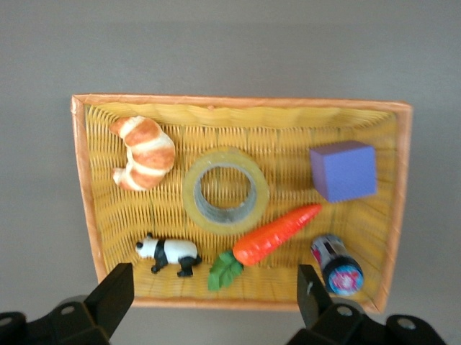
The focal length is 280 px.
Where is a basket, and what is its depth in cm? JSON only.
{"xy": [276, 129], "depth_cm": 38.7}
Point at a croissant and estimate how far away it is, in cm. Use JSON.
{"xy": [149, 146], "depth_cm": 34.5}
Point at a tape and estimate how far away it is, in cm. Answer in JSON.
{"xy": [231, 221], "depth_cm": 37.6}
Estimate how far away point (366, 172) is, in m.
0.34
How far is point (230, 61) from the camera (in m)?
0.37
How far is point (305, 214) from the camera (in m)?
0.39
